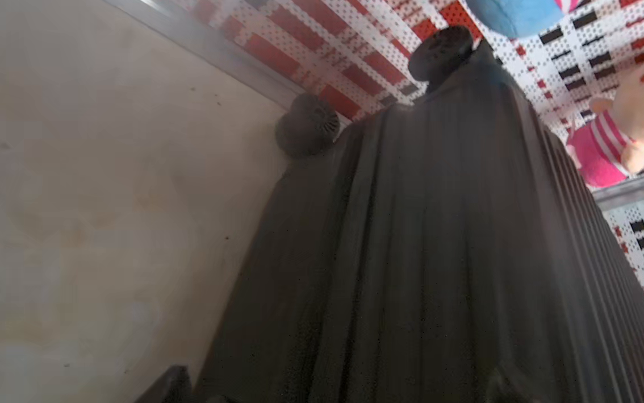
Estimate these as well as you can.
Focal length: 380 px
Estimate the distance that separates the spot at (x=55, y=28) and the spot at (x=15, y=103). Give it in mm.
That's roughly 60 mm.
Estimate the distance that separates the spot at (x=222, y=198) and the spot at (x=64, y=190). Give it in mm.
That's roughly 107 mm.
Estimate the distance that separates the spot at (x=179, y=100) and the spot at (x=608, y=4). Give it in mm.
That's roughly 430 mm.
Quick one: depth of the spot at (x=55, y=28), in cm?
Close to 24.8 cm.
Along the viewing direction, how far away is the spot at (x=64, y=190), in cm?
Looks like 22.8 cm.
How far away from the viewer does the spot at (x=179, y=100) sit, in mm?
The depth is 303 mm.
